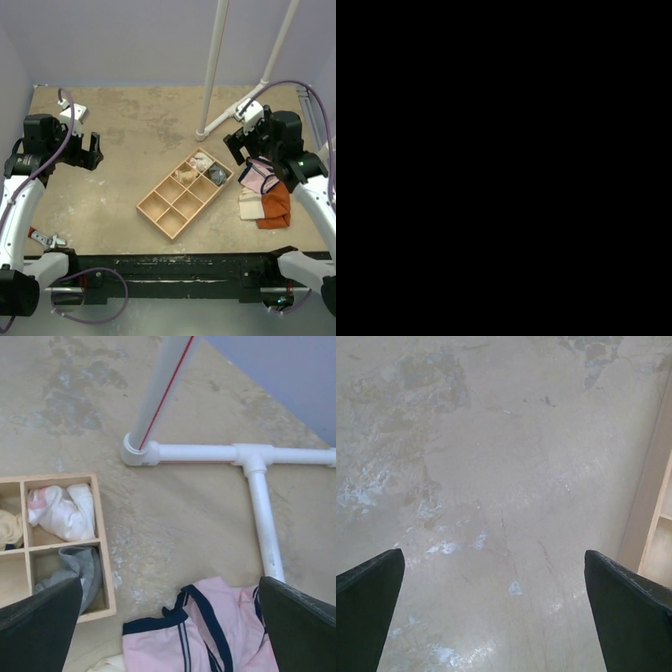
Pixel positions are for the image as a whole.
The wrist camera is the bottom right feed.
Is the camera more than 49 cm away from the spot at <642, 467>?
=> no
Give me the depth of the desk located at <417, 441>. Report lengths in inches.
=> Looking through the camera, the desk located at <417, 441> is about 14.3 in away.
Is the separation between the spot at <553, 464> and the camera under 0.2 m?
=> no
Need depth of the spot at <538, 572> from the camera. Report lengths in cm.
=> The spot at <538, 572> is at a depth of 36.2 cm.
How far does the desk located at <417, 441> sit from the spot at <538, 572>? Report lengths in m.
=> Measured point to point, the spot at <538, 572> and the desk located at <417, 441> are 0.213 m apart.
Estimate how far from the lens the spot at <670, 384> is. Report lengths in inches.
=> The spot at <670, 384> is at a depth of 15.2 in.
